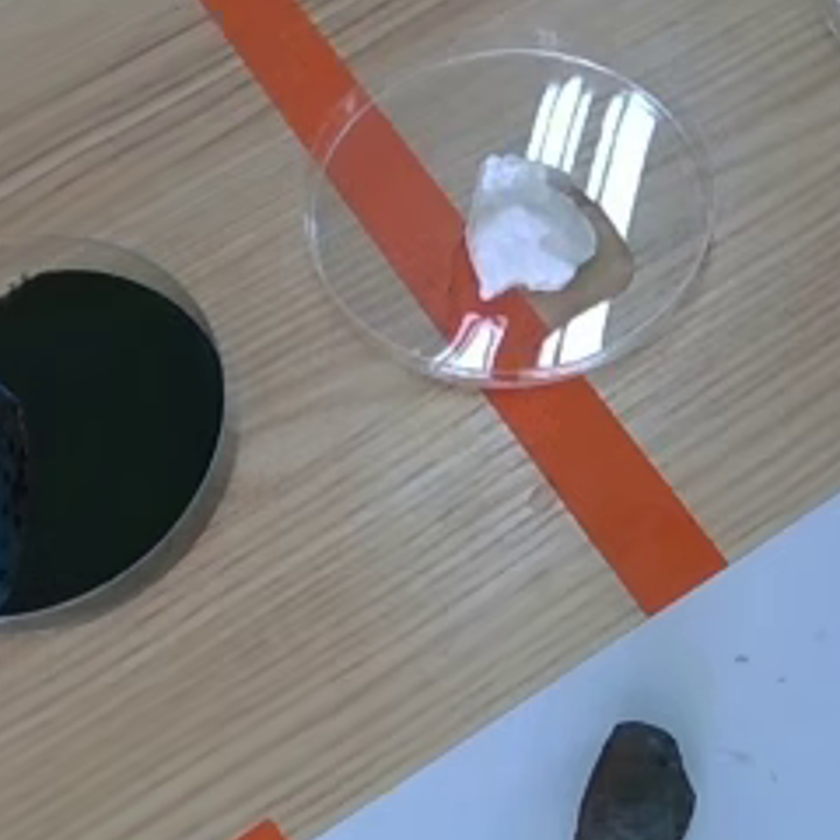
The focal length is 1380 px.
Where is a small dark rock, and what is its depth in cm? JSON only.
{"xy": [638, 803], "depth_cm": 23.7}
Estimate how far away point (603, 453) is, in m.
0.29
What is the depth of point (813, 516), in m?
0.28
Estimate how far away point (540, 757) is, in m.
0.26
